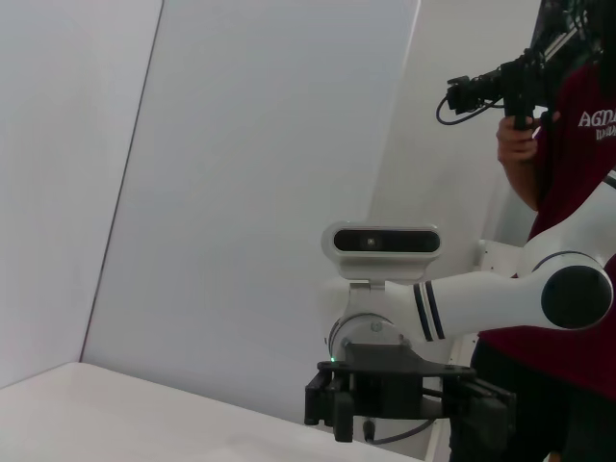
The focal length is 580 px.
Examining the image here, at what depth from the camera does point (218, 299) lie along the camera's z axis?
3.004 feet

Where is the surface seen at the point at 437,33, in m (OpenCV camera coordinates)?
(0.485, -0.715, 2.110)

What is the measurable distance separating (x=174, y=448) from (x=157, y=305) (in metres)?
0.28

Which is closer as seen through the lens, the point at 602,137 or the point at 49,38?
the point at 49,38

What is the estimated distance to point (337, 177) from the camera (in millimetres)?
899

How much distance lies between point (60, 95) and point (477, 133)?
1700 mm

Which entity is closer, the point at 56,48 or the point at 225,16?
the point at 56,48

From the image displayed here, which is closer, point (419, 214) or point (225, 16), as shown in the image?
point (225, 16)

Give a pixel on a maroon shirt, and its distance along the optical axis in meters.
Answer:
(577, 192), 1.044 meters

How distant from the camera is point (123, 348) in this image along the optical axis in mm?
925

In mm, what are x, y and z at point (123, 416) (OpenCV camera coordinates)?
(-221, 228, 736)

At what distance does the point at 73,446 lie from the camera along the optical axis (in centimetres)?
61.9

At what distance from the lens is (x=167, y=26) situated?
35.12 inches

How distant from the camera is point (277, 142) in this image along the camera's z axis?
0.90 metres

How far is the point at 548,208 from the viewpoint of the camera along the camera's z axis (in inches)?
42.78

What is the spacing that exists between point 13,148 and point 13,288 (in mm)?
172

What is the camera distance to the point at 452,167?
6.984 feet

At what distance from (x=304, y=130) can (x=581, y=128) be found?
516 mm
